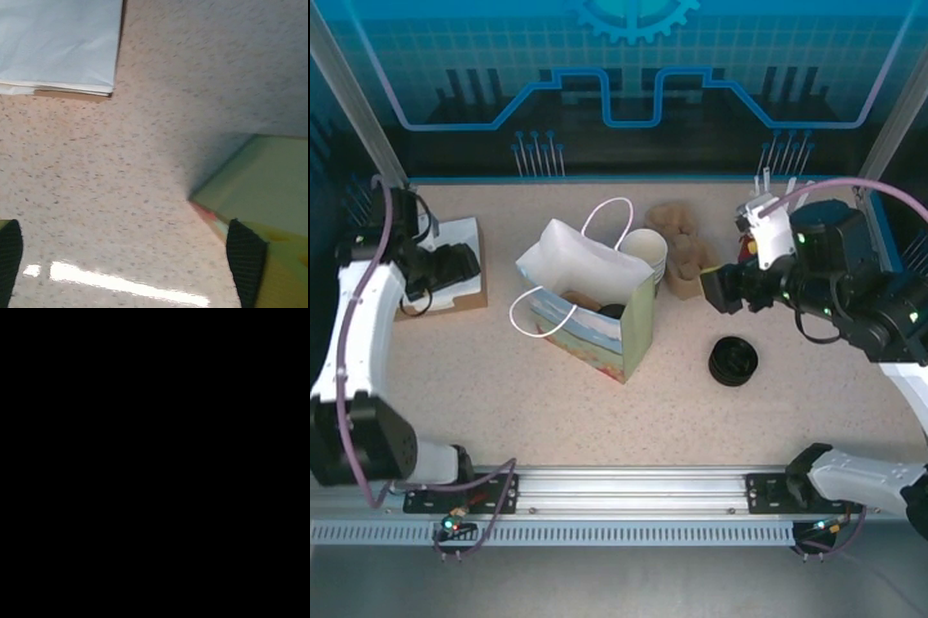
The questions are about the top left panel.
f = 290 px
Distance from the fingertips to the flat white-topped box at pixel (1, 18): 19.1 cm.
